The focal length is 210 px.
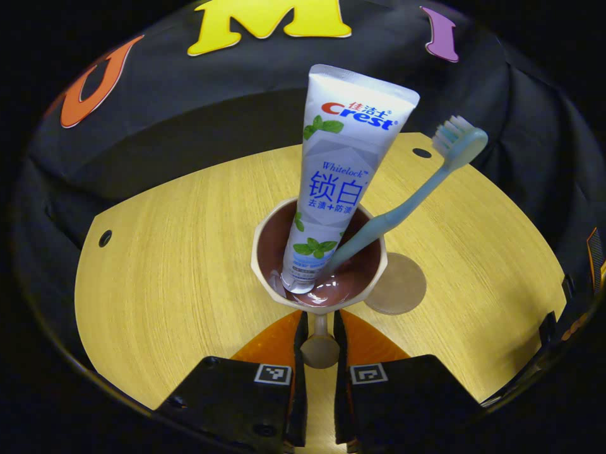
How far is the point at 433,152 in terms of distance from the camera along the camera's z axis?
0.45 meters

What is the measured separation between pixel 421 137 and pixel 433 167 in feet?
0.66

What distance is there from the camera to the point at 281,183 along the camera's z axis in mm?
375

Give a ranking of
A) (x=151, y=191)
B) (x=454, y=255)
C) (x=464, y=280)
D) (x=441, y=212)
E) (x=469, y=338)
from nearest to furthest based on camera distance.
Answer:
1. (x=469, y=338)
2. (x=464, y=280)
3. (x=454, y=255)
4. (x=441, y=212)
5. (x=151, y=191)

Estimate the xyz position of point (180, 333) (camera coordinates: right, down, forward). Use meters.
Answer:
(-0.169, 0.157, 0.196)

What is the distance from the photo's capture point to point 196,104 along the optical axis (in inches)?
9.85

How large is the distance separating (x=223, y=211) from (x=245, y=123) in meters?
0.20

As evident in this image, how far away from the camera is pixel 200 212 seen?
34.0 cm

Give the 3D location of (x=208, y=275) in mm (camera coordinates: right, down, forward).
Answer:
(-135, 76, 256)

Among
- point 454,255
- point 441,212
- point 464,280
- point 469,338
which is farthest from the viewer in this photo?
point 441,212

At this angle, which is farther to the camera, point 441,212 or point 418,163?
point 418,163

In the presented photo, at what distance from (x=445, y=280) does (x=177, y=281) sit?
39.0cm

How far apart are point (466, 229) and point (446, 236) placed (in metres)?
0.06

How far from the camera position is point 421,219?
0.30m

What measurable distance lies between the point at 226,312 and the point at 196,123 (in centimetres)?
36.0

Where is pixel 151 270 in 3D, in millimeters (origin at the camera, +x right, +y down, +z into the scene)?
(-255, 78, 260)

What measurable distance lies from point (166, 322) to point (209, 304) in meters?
0.08

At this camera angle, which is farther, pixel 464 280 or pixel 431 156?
pixel 431 156

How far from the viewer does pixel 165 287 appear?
0.793 ft

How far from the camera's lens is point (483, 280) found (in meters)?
0.21

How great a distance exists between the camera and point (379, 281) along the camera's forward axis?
23.3 cm

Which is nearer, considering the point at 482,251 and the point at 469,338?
the point at 469,338

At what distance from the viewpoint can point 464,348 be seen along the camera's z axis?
5.99 inches
